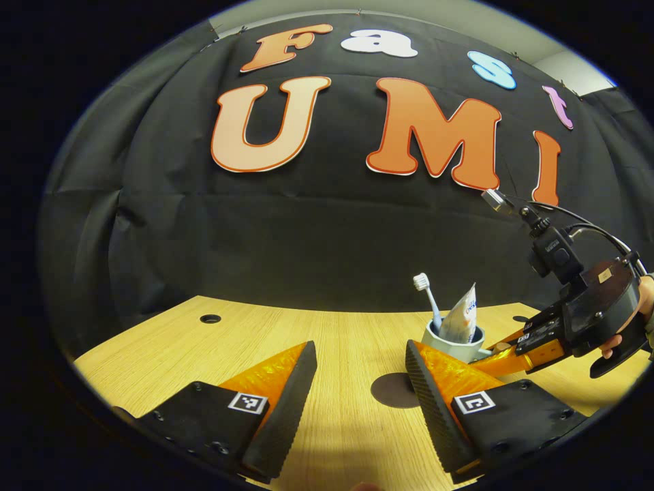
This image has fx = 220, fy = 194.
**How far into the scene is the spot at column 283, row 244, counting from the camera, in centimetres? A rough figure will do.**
Looks like 53cm.

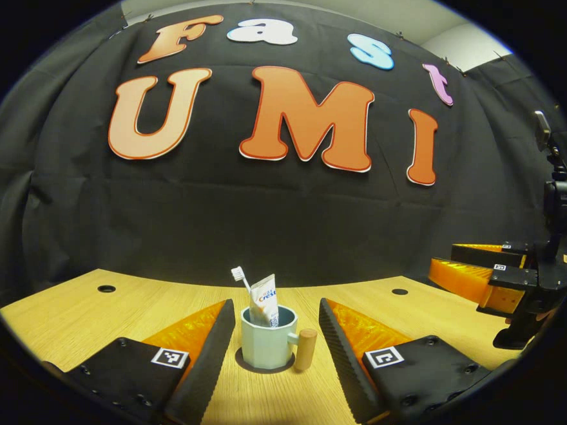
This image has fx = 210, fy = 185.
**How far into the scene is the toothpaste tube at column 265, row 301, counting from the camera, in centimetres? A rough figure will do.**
Looks like 22cm.

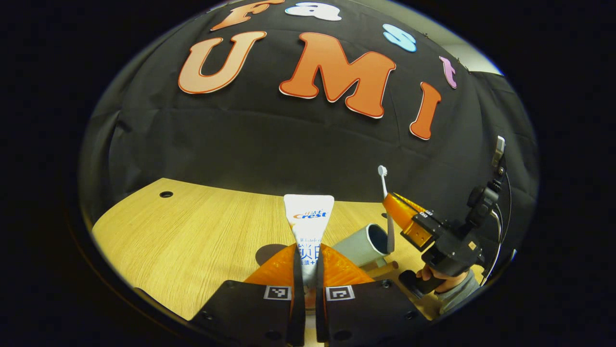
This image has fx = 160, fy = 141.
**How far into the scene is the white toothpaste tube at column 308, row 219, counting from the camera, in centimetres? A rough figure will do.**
Looks like 12cm.

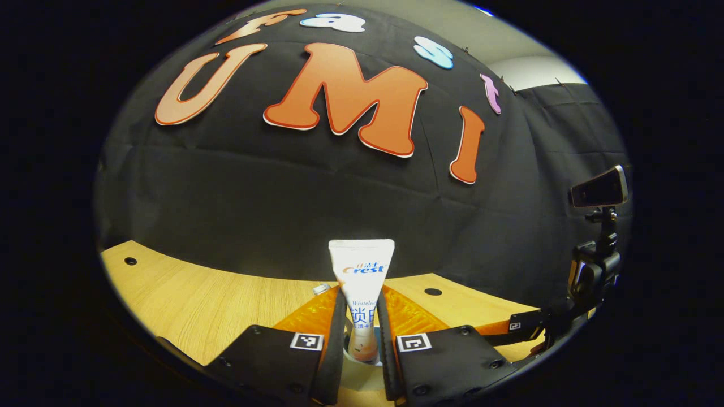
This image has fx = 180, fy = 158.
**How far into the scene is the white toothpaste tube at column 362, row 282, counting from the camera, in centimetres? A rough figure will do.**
Looks like 11cm.

